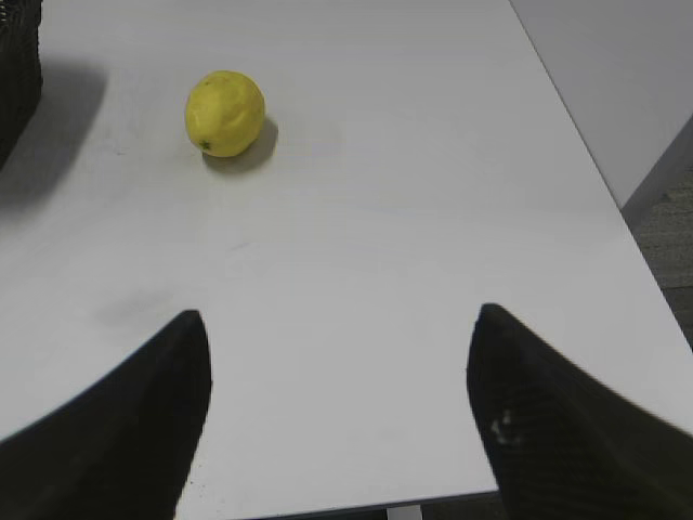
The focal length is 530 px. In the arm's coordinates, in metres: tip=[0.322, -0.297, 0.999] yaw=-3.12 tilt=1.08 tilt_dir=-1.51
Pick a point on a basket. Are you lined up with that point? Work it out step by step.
Basket: pixel (16, 65)
Where the gripper would land if lowered vertically: (364, 517)
Offset right in the picture ~ -0.246 m
Offset up in the picture ~ 0.294 m
Picture right, in the arm's axes = (cos(yaw), sin(yaw)) = (cos(-3.12), sin(-3.12)) = (-1.000, -0.022)
Picture up, in the arm's axes = (-sin(yaw), cos(yaw)) = (0.022, -1.000)
Move = offset right * picture right + offset up * picture up = -0.246 * (-1.000, -0.022) + 0.294 * (0.022, -1.000) = (0.252, -0.289) m
Target = tip + move = (0.322, -0.297) + (0.252, -0.289) = (0.574, -0.586) m
Distance to move = sqrt(0.252**2 + (-0.289)**2) = 0.383 m
Lined up (within 0.02 m)? 0.383 >= 0.02, so no
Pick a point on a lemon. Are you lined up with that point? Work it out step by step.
Lemon: pixel (224, 112)
Where the gripper would land if lowered vertically: (364, 517)
Offset right in the picture ~ -0.092 m
Offset up in the picture ~ 0.260 m
Picture right, in the arm's axes = (cos(yaw), sin(yaw)) = (cos(-3.12), sin(-3.12)) = (-1.000, -0.022)
Picture up, in the arm's axes = (-sin(yaw), cos(yaw)) = (0.022, -1.000)
Move = offset right * picture right + offset up * picture up = -0.092 * (-1.000, -0.022) + 0.260 * (0.022, -1.000) = (0.098, -0.258) m
Target = tip + move = (0.322, -0.297) + (0.098, -0.258) = (0.420, -0.555) m
Distance to move = sqrt(0.098**2 + (-0.258)**2) = 0.276 m
Lined up (within 0.02 m)? 0.276 >= 0.02, so no
